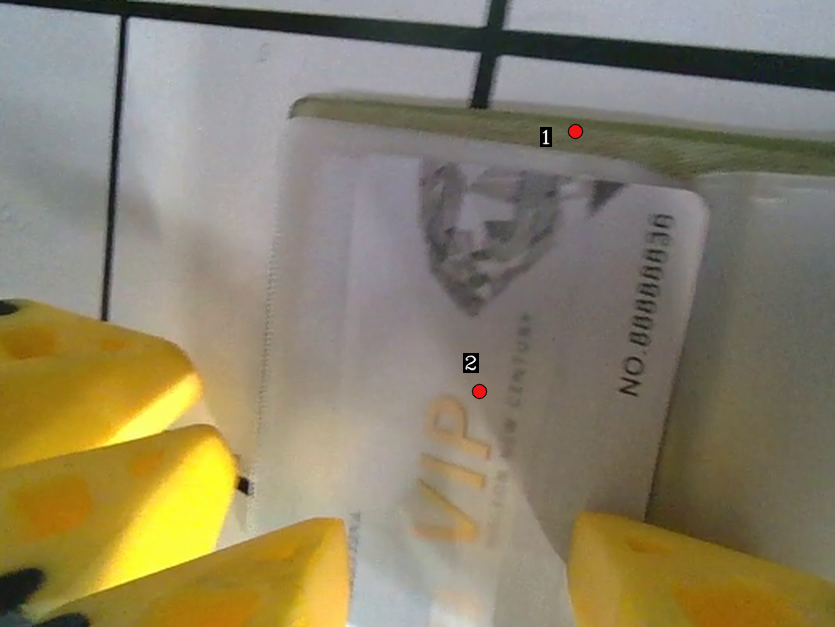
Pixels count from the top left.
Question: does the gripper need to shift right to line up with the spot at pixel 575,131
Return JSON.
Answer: {"result": true}

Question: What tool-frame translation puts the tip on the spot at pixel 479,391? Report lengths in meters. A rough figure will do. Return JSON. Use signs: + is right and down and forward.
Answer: {"right_m": 0.00, "down_m": -0.02, "forward_m": 0.02}

